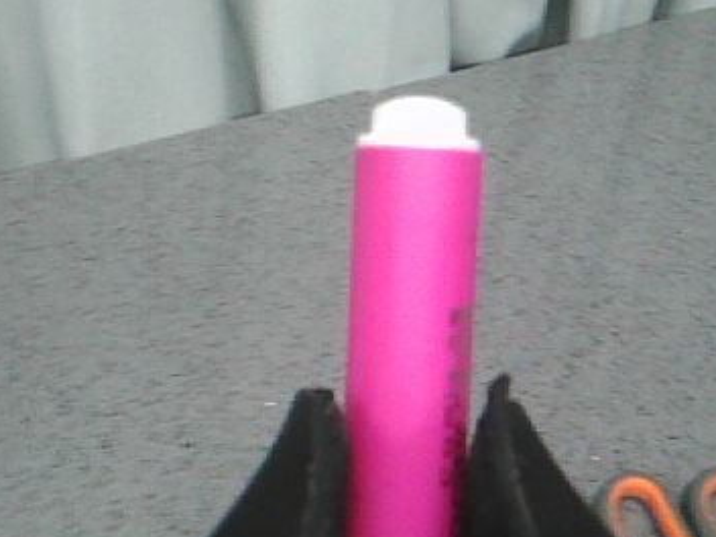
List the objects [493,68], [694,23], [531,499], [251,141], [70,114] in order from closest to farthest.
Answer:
[531,499] → [70,114] → [251,141] → [493,68] → [694,23]

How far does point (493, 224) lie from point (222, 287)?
14.7cm

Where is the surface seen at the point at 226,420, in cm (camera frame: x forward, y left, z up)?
(41.7, 5.3, -6.1)

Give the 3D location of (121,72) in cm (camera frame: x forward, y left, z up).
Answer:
(52.2, 12.3, 10.2)

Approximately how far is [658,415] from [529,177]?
17.1 centimetres

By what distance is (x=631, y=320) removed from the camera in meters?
0.478

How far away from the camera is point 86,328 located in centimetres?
44.8

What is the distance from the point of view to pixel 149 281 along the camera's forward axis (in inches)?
18.65

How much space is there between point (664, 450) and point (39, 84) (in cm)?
34.9

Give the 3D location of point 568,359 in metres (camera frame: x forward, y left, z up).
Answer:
(0.456, -0.096, -0.041)

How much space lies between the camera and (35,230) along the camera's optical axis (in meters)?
0.494

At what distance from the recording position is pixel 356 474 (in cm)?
10.9

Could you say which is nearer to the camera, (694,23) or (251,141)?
(251,141)

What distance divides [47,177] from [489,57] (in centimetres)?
32.0

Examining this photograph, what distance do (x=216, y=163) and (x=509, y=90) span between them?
199mm

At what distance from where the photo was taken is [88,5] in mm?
485

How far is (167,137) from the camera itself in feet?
1.834

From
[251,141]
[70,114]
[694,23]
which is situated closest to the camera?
[70,114]

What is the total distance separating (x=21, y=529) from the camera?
1.233 ft

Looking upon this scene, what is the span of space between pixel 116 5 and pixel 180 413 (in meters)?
0.210

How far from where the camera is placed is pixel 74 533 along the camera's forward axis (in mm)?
376

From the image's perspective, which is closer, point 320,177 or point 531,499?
point 531,499

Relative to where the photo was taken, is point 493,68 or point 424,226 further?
point 493,68
